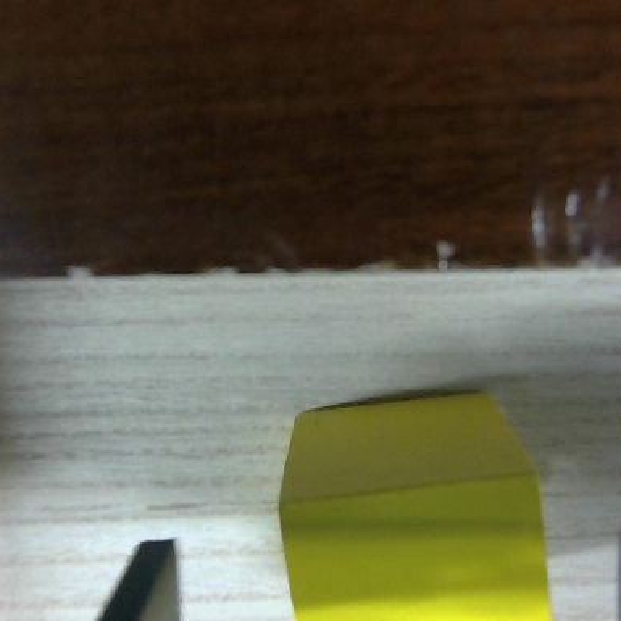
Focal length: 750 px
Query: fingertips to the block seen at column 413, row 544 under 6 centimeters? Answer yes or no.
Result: yes
